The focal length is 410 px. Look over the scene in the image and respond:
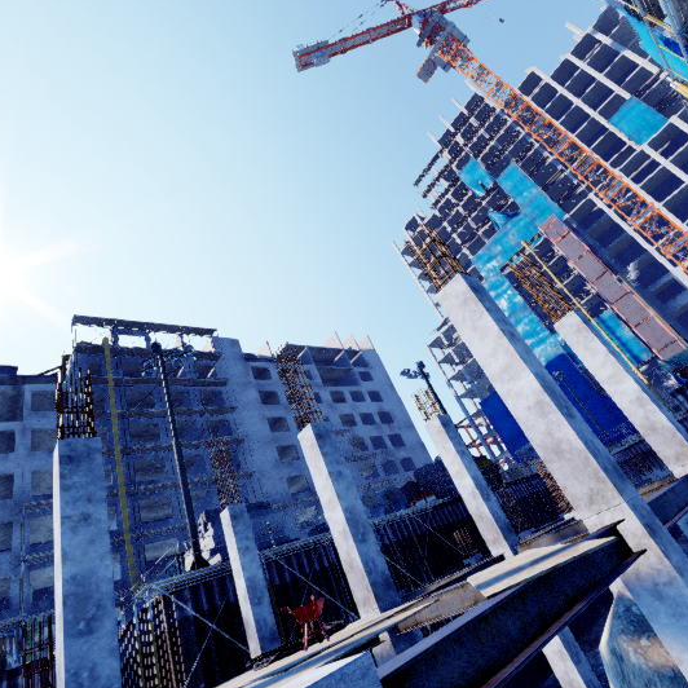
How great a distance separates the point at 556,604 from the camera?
3.59 metres

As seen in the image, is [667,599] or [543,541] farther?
[543,541]

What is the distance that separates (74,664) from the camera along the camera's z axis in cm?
505

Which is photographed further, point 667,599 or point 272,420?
point 272,420

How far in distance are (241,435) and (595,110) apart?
248ft

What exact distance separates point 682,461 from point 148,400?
49.1 m

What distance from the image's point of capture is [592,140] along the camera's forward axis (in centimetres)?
6895

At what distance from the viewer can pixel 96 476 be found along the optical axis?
651 cm

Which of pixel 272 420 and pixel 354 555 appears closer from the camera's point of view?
pixel 354 555

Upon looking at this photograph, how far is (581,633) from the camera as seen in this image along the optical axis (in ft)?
44.4

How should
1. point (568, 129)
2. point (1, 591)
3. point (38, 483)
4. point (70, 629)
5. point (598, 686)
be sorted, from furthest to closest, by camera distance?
1. point (568, 129)
2. point (38, 483)
3. point (1, 591)
4. point (598, 686)
5. point (70, 629)

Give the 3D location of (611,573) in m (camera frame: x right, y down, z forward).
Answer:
(2.80, 2.41, 4.34)

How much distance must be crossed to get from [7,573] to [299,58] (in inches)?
3243

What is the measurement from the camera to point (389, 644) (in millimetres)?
7560

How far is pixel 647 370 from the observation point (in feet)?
178

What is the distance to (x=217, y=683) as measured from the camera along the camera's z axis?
43.7 ft

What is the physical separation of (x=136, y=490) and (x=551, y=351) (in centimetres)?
5658

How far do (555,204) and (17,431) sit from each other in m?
75.8

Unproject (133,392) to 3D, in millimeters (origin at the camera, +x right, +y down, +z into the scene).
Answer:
(-22797, 5304, 44566)

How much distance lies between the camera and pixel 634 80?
6295 cm

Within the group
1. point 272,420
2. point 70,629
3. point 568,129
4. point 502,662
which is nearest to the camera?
point 502,662

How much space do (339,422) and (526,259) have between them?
4998cm

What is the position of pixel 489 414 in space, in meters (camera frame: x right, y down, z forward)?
(23.91, 11.68, 68.25)
